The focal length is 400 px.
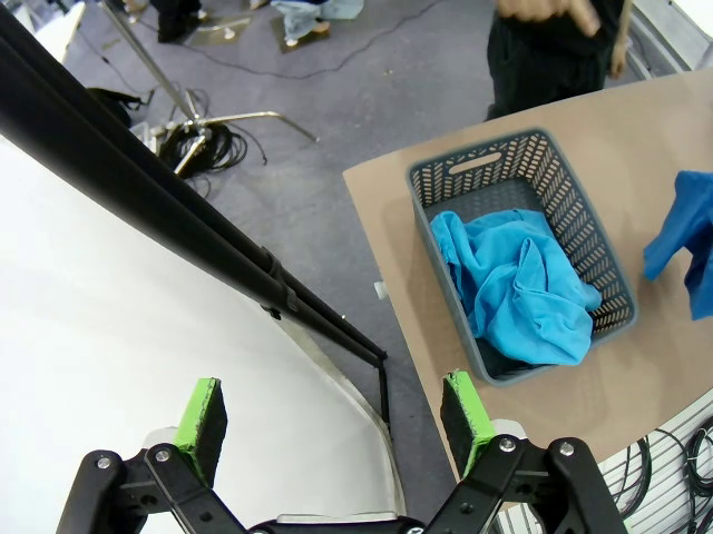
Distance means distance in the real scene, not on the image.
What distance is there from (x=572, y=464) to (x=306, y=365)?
4.084ft

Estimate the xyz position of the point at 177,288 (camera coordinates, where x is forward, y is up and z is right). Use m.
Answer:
(0.893, -0.047, -0.423)

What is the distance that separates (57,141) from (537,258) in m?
0.510

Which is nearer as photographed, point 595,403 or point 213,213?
point 213,213

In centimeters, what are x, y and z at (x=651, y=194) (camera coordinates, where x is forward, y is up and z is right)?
(58.2, 13.3, 52.7)

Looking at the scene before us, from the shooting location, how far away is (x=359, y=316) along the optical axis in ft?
4.881

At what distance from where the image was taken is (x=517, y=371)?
0.493m

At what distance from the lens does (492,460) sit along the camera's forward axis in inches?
3.58

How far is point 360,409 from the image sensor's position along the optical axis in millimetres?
1307

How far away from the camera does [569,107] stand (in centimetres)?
65.5

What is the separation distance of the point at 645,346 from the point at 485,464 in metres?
0.602

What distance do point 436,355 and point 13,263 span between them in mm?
593

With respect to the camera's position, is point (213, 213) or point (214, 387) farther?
point (213, 213)

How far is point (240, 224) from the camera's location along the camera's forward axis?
168.8 cm

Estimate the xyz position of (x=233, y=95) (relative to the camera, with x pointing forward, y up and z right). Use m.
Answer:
(1.938, 0.916, -0.651)

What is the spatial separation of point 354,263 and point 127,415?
3.937 feet

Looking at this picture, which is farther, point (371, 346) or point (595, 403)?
point (371, 346)

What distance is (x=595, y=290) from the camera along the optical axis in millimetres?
482

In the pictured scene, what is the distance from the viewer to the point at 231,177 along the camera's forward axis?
1771mm

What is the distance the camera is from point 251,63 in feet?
6.538

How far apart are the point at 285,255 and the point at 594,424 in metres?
1.313

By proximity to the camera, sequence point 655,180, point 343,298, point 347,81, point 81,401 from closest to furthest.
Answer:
point 81,401 < point 655,180 < point 343,298 < point 347,81

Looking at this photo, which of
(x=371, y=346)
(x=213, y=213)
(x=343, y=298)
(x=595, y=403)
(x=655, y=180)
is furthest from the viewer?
(x=343, y=298)
